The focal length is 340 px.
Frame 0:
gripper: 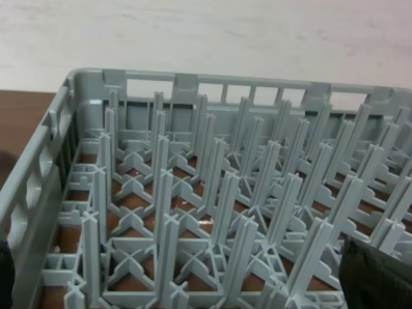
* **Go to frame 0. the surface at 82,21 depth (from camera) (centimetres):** 51
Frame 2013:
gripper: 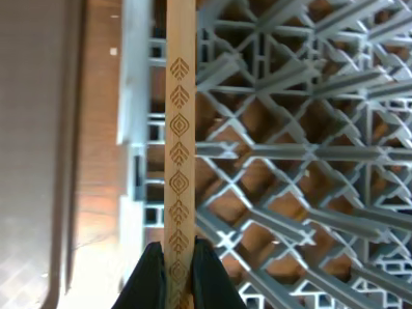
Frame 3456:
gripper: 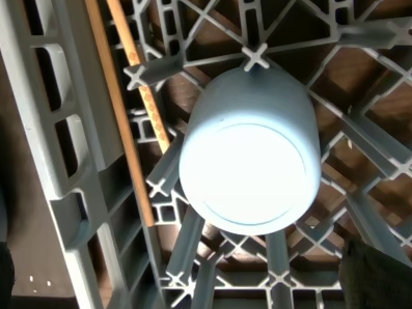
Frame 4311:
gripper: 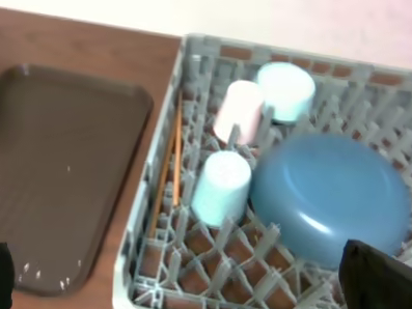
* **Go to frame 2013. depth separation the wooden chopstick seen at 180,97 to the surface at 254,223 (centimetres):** 20
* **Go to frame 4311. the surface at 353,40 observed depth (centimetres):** 76
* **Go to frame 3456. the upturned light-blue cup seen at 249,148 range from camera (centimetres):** 13
